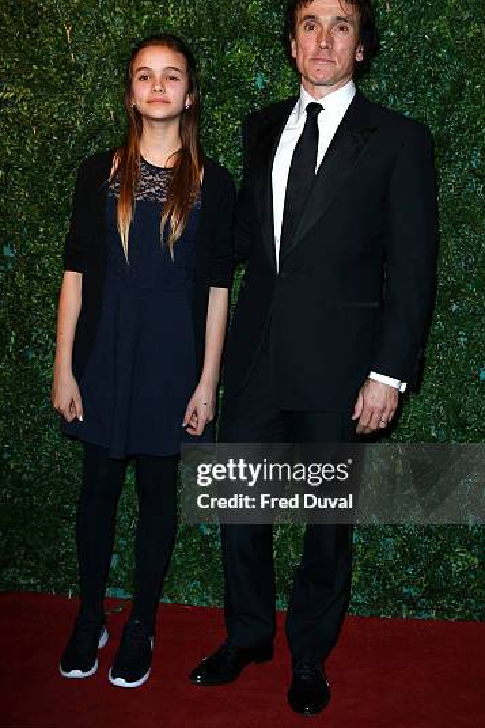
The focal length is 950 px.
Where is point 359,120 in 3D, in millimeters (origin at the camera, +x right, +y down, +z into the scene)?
(299, -625, 2417)

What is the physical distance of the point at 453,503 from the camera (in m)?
2.97

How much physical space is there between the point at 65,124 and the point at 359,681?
1845 mm

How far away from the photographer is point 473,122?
9.06 feet

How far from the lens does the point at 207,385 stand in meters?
2.52

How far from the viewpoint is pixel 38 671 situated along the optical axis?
262 centimetres

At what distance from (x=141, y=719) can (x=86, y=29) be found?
1967mm

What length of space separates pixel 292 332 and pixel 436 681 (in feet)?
3.50

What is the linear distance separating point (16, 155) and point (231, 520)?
4.29 feet

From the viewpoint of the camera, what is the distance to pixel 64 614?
119 inches

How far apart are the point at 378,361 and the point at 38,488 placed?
1.32m

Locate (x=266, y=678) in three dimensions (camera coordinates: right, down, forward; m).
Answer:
(0.07, 0.87, 2.64)

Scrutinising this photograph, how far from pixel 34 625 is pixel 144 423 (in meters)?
0.86

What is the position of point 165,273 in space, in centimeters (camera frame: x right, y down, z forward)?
(-20, -24, 247)

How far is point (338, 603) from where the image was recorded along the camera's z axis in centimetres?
258

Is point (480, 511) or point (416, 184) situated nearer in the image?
point (416, 184)

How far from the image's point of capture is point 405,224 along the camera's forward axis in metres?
2.33

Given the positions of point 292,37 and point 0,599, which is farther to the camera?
point 0,599

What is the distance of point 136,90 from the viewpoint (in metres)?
2.47

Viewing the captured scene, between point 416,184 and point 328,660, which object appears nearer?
point 416,184

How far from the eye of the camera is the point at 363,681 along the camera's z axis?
2.64 meters
